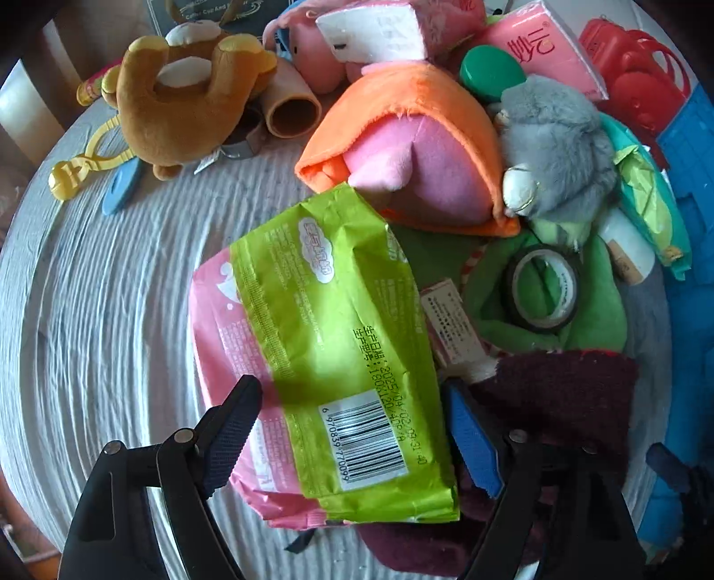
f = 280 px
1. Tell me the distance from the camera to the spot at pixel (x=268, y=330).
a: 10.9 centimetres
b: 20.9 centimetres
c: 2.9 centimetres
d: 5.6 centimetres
a
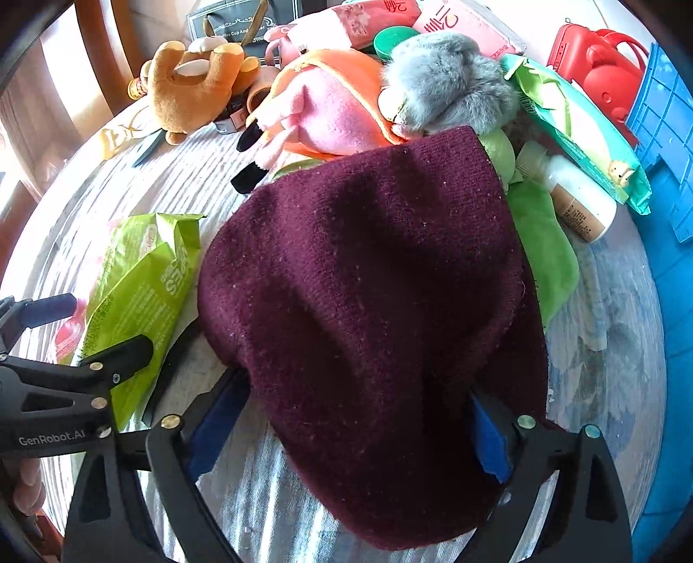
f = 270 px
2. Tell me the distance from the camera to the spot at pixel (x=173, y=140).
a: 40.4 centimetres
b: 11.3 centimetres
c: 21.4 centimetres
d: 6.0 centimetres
c
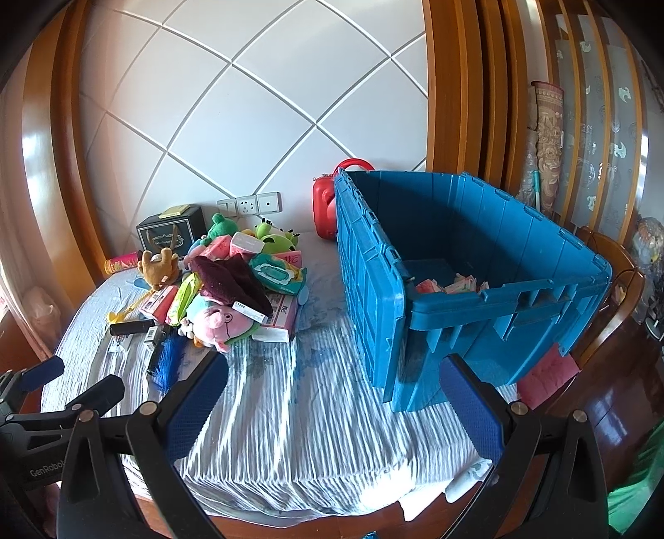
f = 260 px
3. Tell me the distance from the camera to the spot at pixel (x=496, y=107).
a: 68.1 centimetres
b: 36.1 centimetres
a
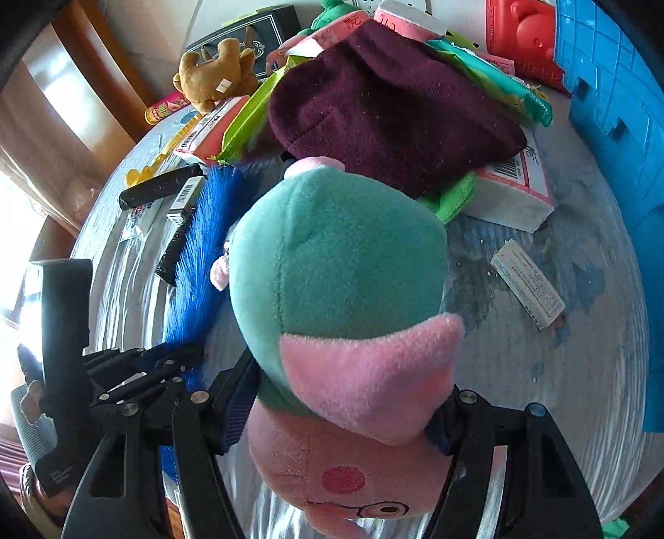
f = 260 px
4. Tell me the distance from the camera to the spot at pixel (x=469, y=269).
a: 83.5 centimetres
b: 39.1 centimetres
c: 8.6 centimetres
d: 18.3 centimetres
d
